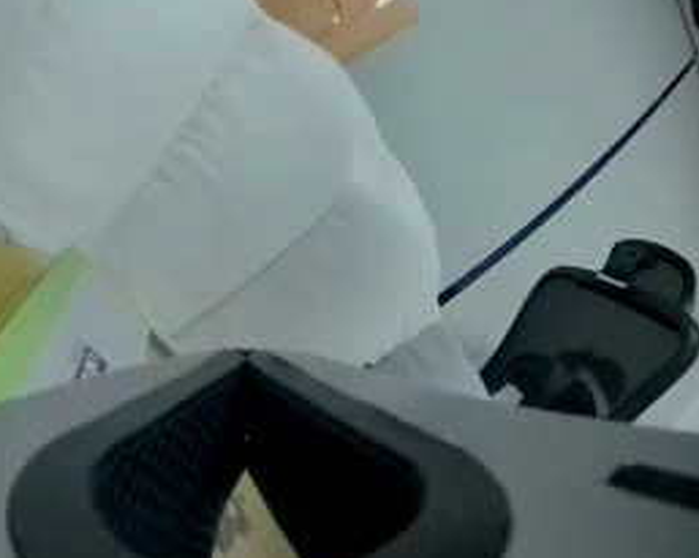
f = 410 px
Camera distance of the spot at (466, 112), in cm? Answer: It's roughly 130.7 cm from the lens.
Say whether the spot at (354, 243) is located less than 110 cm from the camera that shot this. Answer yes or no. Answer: yes
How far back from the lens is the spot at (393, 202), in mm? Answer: 499 mm or so.
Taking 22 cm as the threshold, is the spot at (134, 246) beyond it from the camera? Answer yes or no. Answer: yes
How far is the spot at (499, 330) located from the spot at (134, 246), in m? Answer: Approximately 1.589 m.
